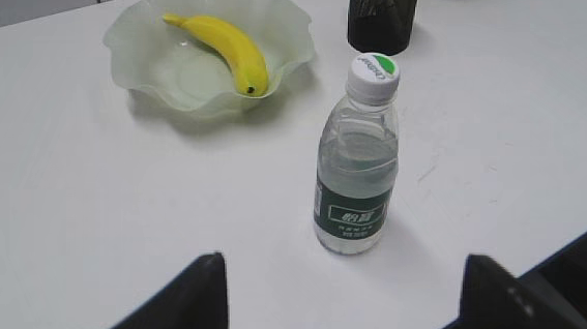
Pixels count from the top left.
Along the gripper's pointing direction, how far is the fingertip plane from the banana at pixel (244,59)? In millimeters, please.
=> I'd say 403 mm.
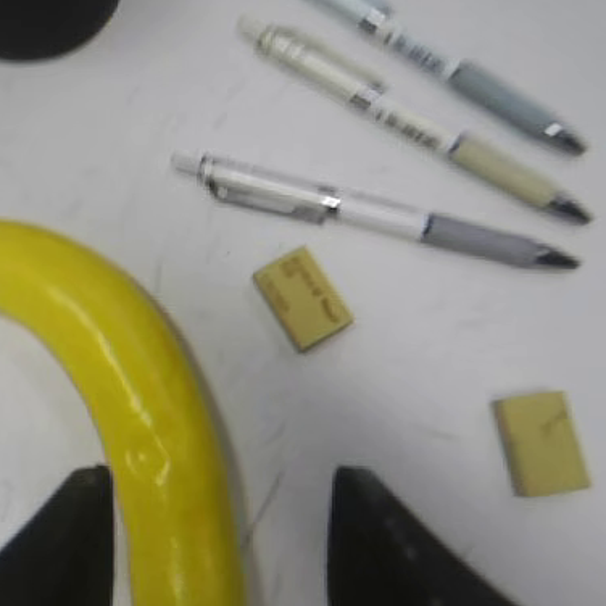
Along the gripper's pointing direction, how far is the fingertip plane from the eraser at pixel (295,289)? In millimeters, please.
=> I'd say 151 mm.
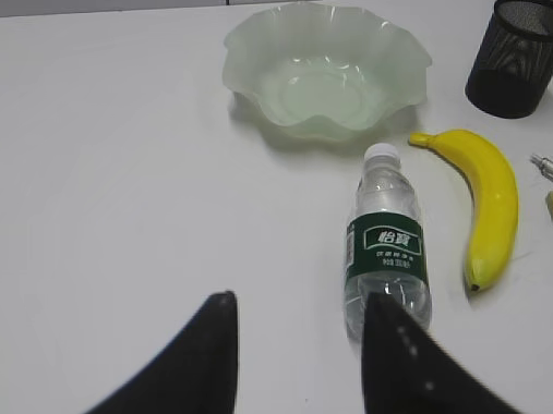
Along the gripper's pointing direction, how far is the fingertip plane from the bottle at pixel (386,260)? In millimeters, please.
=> I'd say 220 mm.
